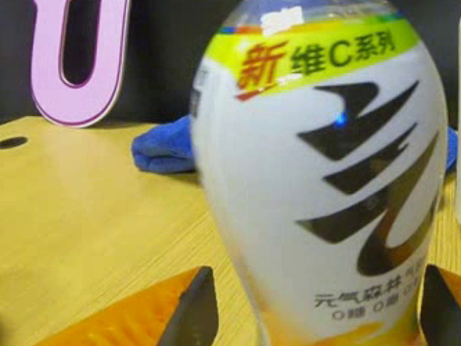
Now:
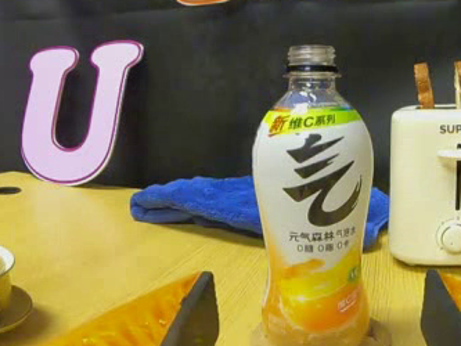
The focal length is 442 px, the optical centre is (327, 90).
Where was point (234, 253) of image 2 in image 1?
hidden
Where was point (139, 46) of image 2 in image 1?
out of view
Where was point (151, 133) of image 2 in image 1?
[164, 57]
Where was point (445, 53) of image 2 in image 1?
out of view
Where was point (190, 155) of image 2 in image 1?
hidden
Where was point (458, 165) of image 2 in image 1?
out of view
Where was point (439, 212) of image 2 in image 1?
out of view
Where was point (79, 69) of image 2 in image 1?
out of view
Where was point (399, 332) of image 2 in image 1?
out of view
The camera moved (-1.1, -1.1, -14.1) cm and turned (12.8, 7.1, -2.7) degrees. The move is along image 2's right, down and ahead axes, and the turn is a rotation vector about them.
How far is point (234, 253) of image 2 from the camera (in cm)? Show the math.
Same point in image 1: hidden, so can't triangulate
Depth by eye ≈ 44.4 cm
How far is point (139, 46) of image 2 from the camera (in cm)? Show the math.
Same point in image 1: out of view, so can't triangulate
Depth by eye ≈ 74.5 cm
